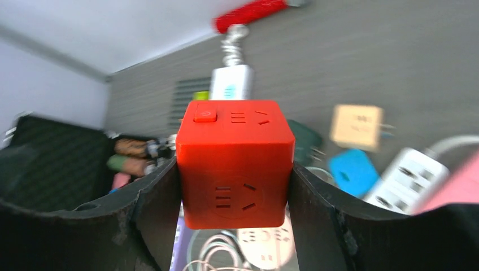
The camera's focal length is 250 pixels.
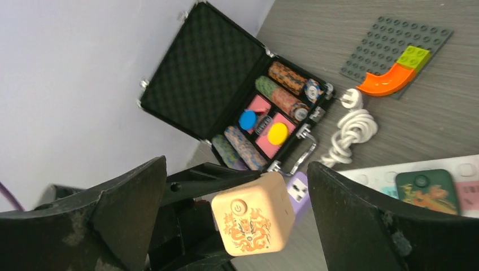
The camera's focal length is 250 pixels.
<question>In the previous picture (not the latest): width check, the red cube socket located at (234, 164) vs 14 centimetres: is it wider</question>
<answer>no</answer>
